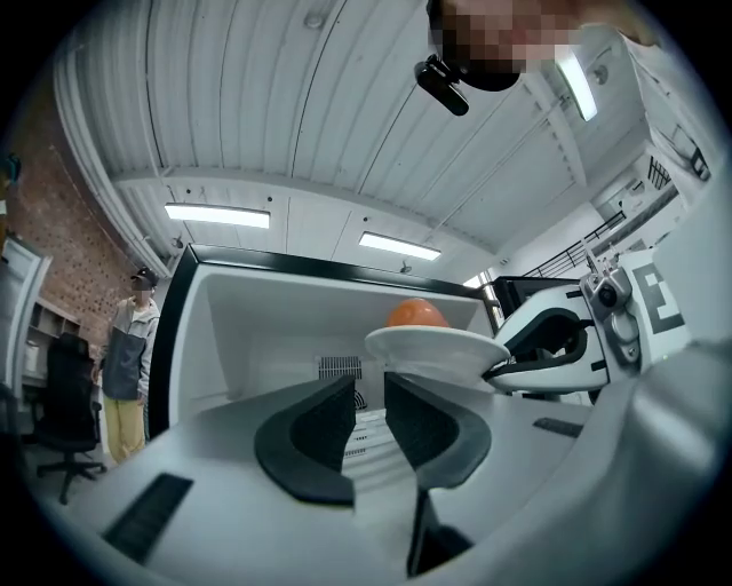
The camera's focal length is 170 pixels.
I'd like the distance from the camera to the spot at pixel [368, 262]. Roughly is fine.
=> 3.0 meters.
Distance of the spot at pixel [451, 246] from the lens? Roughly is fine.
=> 2.8 meters.
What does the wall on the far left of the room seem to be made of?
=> Reddish-brown brick
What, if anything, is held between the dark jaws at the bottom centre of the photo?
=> Nothing; those jaws are open and empty.
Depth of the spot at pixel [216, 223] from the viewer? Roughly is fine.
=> 1.7 meters.
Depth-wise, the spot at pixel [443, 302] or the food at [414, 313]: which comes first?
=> The food at [414, 313].
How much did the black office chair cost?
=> The photo can't show what the chair cost.
